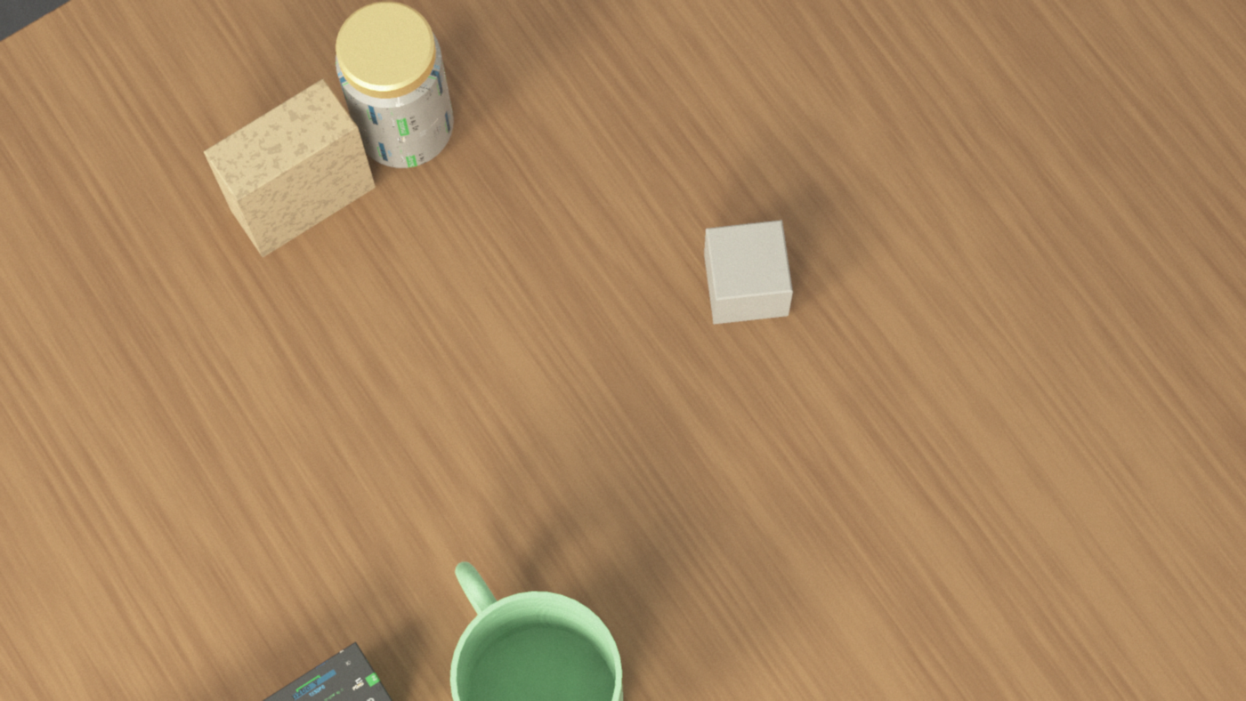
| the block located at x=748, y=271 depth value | 1.31 m |
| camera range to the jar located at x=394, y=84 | 1.27 m |
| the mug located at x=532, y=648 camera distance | 1.28 m |
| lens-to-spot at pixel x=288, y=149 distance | 1.28 m |
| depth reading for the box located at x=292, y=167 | 1.28 m |
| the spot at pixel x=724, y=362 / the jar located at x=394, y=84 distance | 0.25 m |
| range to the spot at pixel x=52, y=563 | 1.30 m |
